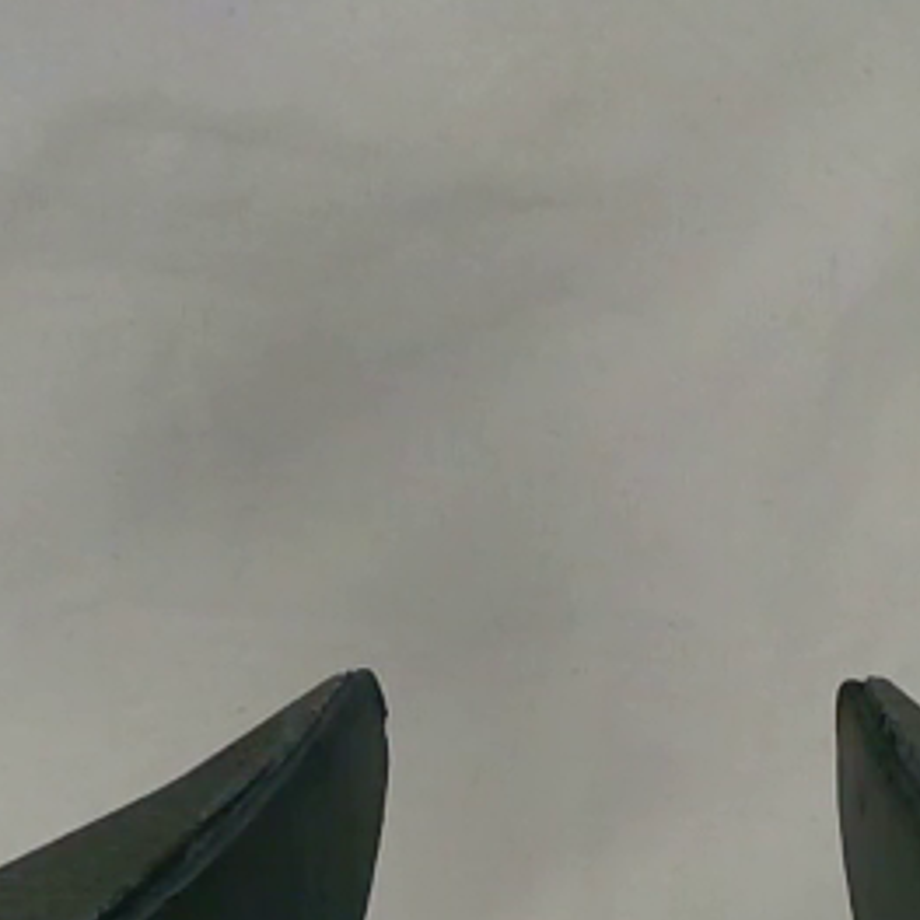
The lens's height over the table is 298 millimetres.
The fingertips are 162 millimetres off the table.
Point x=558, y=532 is 0 millimetres above the table.
